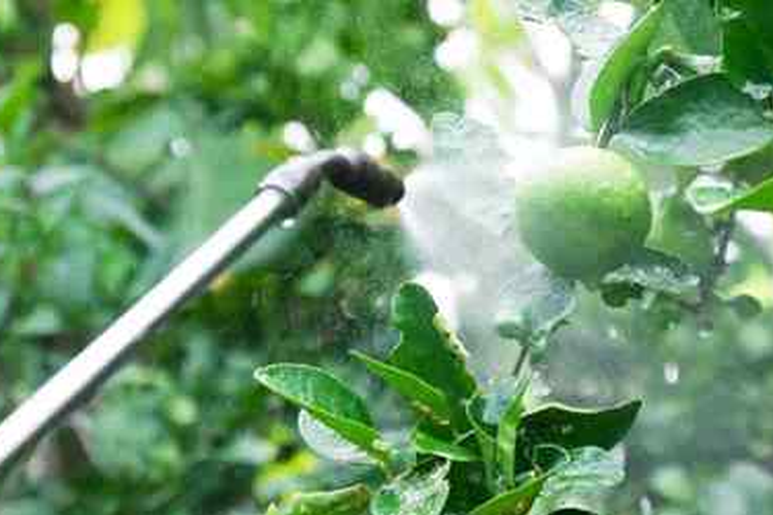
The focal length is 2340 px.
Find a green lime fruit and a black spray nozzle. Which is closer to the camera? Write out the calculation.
Green lime fruit: pixel (584, 213), depth: about 79.4 cm
Black spray nozzle: pixel (339, 176), depth: about 99.3 cm
Depths: 79.4 < 99.3
Answer: green lime fruit
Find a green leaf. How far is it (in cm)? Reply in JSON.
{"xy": [697, 124], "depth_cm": 78.6}
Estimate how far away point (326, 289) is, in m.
0.953
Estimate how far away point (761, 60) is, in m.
0.791
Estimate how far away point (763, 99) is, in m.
0.793
